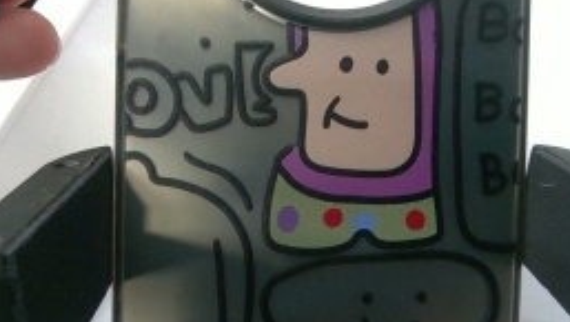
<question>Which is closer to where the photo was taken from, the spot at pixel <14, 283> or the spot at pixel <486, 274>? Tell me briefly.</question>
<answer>The spot at pixel <14, 283> is the nearer one.</answer>
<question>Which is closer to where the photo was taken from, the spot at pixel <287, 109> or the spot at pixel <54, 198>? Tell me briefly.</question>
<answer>The spot at pixel <54, 198> is the nearer one.</answer>
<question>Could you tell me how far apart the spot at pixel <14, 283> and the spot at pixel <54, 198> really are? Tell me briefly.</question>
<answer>My estimate is 0.6 in.</answer>
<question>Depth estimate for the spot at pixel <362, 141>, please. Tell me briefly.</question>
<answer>It's roughly 3.8 in from the lens.</answer>
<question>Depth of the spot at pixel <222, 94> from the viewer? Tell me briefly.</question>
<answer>The spot at pixel <222, 94> sits about 3.7 in away.</answer>
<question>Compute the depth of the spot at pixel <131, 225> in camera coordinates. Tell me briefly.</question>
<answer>3.4 in.</answer>
